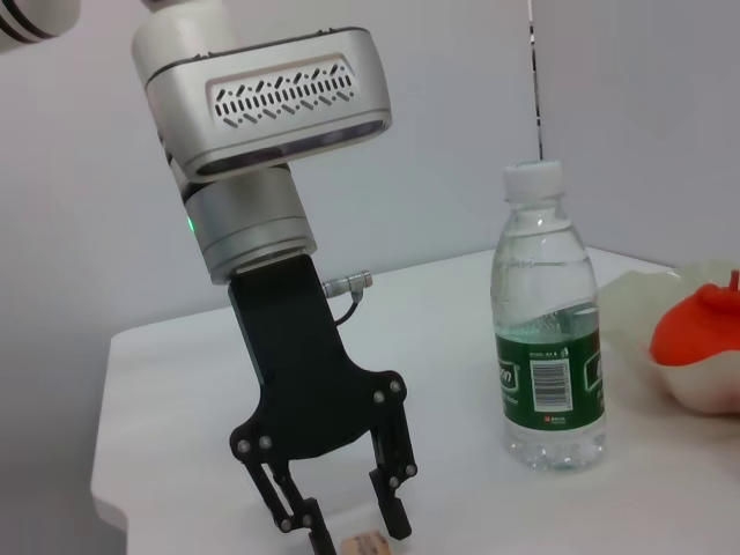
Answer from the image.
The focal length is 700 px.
The bottle length, in cm? No need to be exact. Answer in JSON. Answer: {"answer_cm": 18}
Can the hand, opened 4 centimetres, get around the bottle? Answer in JSON. Answer: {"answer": false}
What distance separates the bottle from the camera, in cm? No need to be exact. Answer in JSON. Answer: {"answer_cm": 39}
